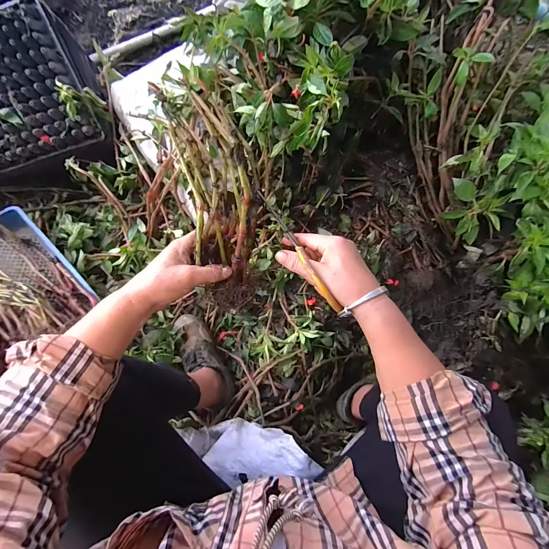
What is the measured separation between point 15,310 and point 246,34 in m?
0.726

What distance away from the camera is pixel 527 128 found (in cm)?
43.1

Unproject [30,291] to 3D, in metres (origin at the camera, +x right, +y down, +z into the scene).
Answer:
(-0.498, 0.034, 0.599)

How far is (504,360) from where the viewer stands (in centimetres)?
64.7

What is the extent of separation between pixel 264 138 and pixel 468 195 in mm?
366

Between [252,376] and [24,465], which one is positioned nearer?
[24,465]

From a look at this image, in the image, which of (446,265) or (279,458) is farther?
(446,265)

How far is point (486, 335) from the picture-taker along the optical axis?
539 millimetres

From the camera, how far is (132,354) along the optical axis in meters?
0.642

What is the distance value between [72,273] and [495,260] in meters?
0.884

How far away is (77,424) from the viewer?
0.940ft

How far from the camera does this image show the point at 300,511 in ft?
0.709

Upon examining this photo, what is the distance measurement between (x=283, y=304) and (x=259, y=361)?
0.154 m

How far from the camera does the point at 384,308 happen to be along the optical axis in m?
0.300

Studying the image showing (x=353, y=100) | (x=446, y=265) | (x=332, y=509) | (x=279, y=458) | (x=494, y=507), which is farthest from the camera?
(x=446, y=265)

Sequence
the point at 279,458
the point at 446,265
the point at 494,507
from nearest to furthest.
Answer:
the point at 494,507 → the point at 279,458 → the point at 446,265

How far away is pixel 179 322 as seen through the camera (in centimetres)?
73.8

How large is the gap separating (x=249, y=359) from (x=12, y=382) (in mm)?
497

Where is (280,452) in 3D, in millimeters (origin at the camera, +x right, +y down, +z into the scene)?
(11, 306, 501)

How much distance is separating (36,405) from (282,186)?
1.928 ft

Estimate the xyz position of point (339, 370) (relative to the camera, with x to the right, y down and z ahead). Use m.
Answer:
(0.165, 0.241, 0.730)

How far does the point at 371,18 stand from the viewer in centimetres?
49.3

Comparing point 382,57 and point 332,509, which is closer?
point 332,509
